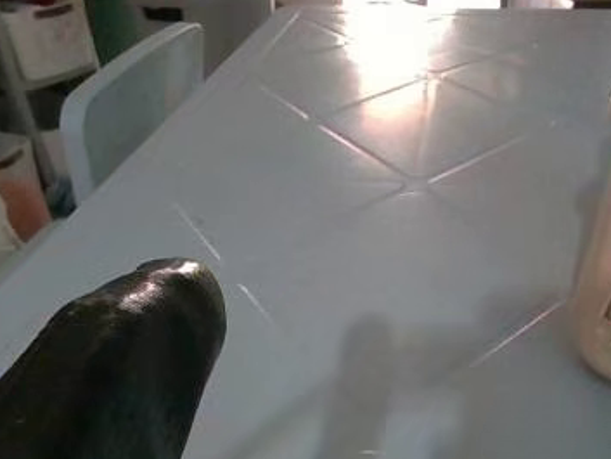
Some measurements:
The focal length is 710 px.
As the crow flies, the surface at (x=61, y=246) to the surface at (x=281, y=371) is 15.0 centimeters.
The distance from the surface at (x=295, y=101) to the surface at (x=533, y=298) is 26.7 centimeters.
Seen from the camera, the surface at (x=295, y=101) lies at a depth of 49.4 centimeters.
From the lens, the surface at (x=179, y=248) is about 33.3 centimeters away.
